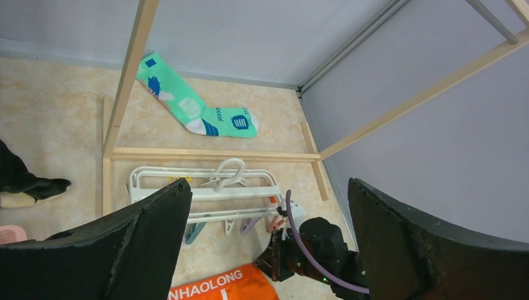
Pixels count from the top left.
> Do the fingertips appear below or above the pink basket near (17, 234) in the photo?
above
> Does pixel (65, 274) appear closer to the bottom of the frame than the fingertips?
yes
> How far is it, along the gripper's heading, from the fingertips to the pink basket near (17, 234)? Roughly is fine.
6 cm
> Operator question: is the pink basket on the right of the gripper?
no
